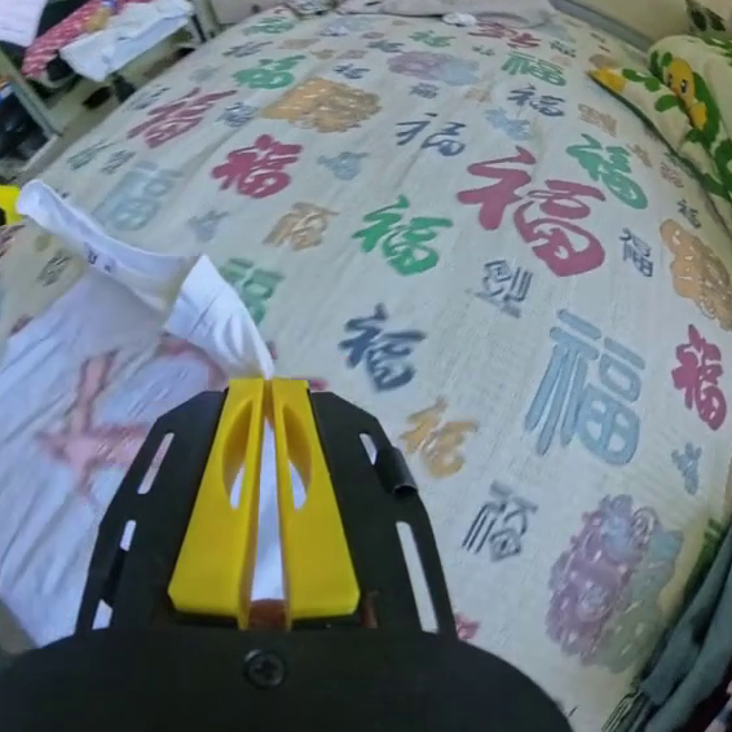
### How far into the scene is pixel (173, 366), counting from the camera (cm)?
37.5 cm from the camera.

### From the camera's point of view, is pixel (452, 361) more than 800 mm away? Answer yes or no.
no

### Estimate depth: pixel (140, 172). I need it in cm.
Looks like 50.9 cm.

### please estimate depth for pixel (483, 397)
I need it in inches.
I'd say 14.7 in.

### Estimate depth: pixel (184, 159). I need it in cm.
Approximately 51.6 cm.

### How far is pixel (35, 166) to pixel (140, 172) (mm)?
Roughly 1867 mm.

